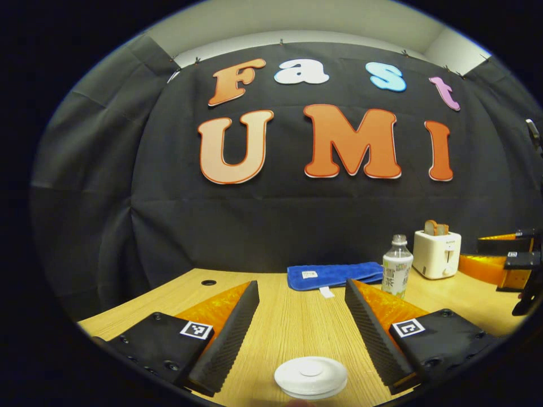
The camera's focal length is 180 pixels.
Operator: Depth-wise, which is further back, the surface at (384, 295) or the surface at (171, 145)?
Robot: the surface at (171, 145)
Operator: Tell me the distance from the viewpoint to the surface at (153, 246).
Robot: ~0.688 meters
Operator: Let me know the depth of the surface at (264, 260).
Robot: ~0.696 meters
